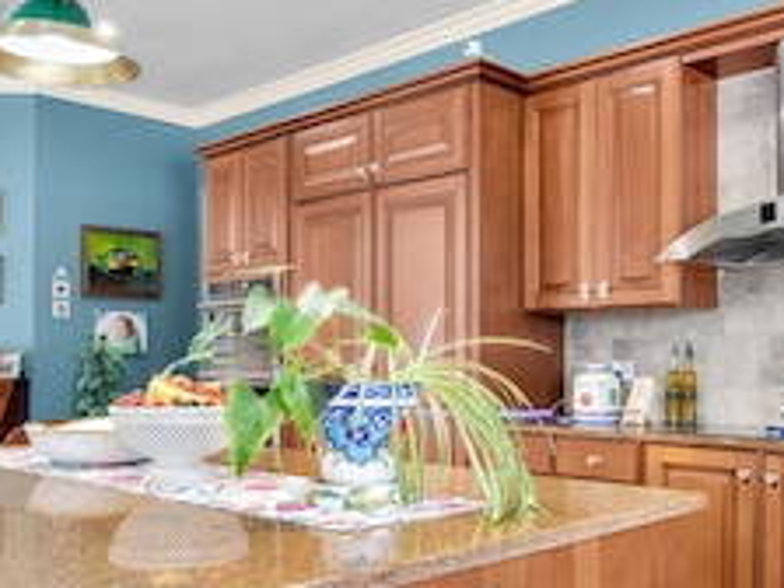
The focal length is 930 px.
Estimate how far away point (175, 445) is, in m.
1.769
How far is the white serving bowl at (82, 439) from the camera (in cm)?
208.0
